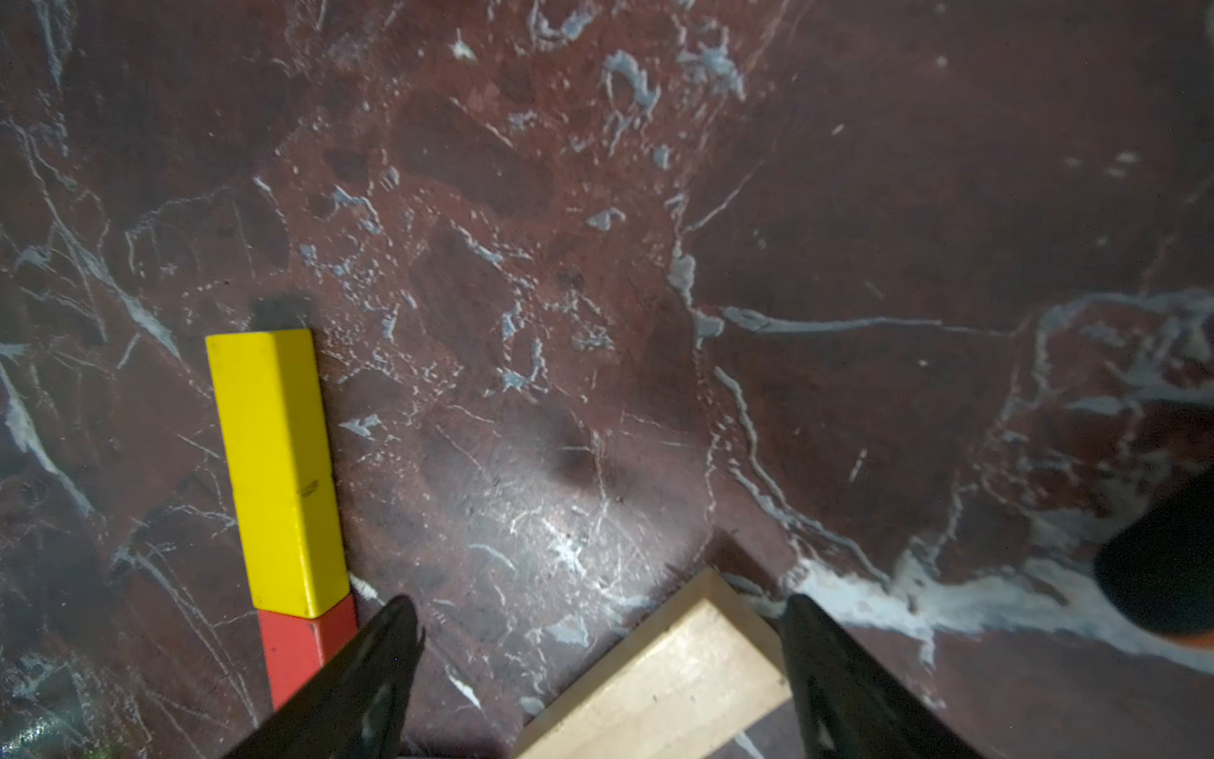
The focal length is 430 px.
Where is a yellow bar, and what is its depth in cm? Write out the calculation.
Location: (263, 365)
Edge pixels: (257, 332), (303, 617)
Apparent size = √((303 − 257)² + (617 − 332)²) = 289 px
Real size ≈ 9.0 cm
Distance from the camera = focal length × real size / apparent size = 430 × 9.0 / 289 = 13.4 cm
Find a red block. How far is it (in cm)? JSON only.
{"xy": [301, 644], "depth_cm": 14.6}
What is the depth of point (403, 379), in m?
0.137
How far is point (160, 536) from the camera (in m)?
0.185
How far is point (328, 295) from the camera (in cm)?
14.1
